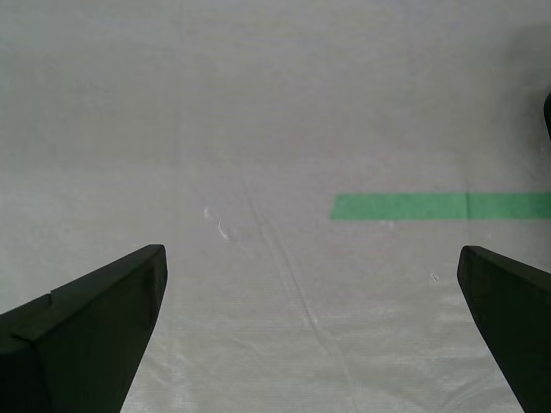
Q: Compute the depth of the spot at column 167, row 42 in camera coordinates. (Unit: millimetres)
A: about 296 millimetres
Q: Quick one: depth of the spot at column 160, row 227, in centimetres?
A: about 27.6 centimetres
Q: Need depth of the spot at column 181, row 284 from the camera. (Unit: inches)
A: about 10.6 inches
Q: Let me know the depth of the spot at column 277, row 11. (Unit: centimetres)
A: about 29.7 centimetres
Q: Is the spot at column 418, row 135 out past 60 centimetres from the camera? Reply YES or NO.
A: NO
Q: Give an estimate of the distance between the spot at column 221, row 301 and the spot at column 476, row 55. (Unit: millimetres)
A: about 259 millimetres
